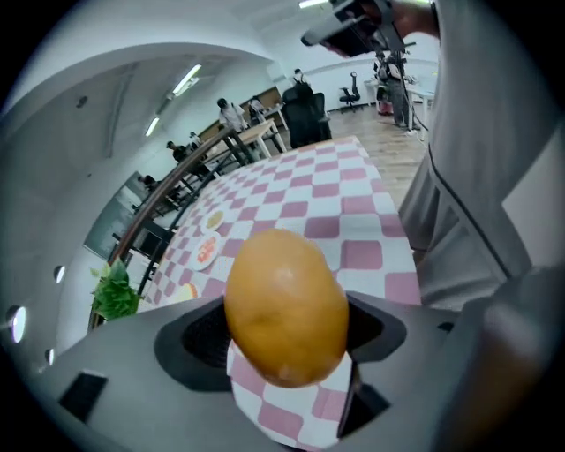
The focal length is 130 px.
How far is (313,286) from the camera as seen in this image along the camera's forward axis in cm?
6.9

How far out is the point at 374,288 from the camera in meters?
0.199

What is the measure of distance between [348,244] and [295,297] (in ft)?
0.794

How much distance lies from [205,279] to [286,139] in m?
3.713

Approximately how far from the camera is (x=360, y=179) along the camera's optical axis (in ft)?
1.174

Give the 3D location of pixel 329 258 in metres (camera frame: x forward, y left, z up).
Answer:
(0.268, -0.098, -0.065)

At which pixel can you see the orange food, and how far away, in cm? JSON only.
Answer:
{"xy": [287, 304], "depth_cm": 6.5}

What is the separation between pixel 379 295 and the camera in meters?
0.189

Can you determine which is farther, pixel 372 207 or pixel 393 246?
pixel 372 207

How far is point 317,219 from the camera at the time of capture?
0.338 metres

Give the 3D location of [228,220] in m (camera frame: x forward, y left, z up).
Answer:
(0.501, 0.216, 0.029)

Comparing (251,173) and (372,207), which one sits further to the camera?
(251,173)

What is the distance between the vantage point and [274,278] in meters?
0.068

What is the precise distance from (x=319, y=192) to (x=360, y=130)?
2841mm

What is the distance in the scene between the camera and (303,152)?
0.599 meters

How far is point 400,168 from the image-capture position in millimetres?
1207

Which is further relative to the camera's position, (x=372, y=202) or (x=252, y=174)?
(x=252, y=174)

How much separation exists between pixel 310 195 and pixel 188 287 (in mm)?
469
